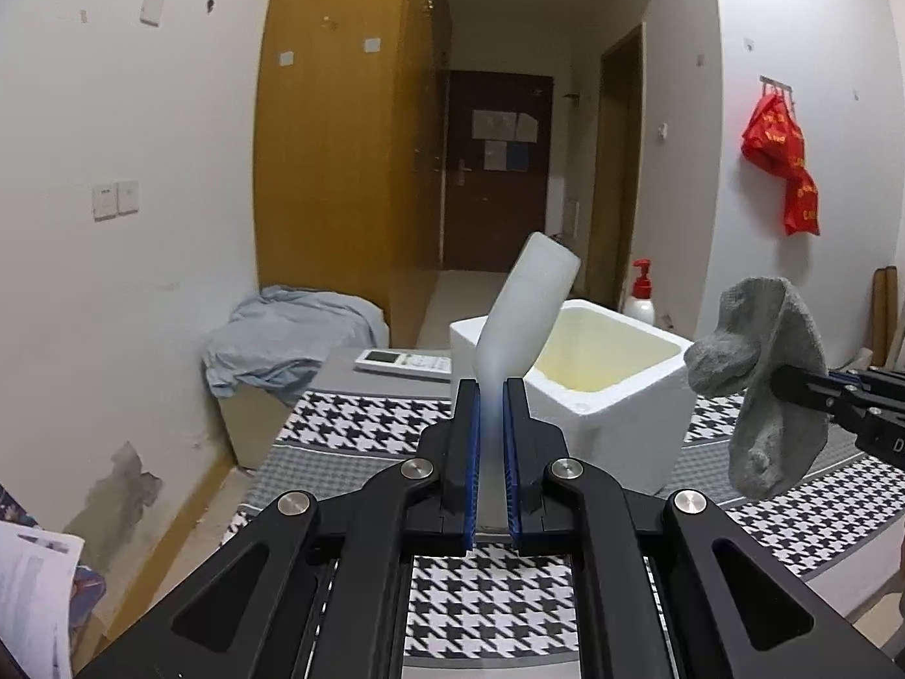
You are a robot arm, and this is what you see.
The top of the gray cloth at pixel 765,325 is 0.255 metres above the table.
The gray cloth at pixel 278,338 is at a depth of 1.193 metres.
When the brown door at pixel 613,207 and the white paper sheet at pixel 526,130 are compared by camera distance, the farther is the white paper sheet.
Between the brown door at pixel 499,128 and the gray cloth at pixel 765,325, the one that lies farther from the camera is the brown door.
